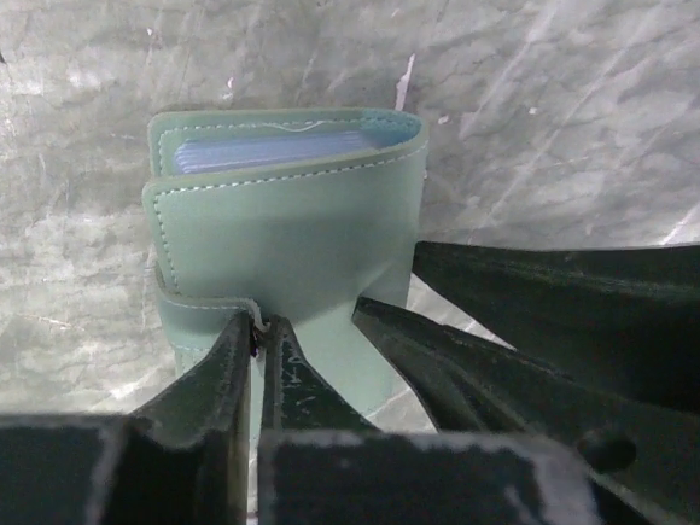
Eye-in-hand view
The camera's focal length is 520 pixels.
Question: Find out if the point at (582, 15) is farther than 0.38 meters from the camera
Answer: no

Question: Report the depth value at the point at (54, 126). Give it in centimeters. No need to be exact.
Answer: ~13 centimeters

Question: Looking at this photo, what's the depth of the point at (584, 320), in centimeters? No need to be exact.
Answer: ~14 centimeters

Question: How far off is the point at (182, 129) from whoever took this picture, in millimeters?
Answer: ~134 millimeters

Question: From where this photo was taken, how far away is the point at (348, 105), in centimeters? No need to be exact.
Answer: ~15 centimeters

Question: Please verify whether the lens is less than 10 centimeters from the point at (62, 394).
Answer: no

